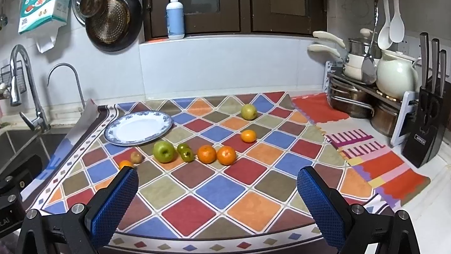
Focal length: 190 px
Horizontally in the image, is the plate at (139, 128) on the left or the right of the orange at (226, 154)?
Left
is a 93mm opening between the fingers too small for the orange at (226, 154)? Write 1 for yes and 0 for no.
0
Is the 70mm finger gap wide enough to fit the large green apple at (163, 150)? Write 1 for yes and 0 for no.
1
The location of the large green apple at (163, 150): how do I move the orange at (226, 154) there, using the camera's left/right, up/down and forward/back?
134mm left / 5mm up / 6mm forward
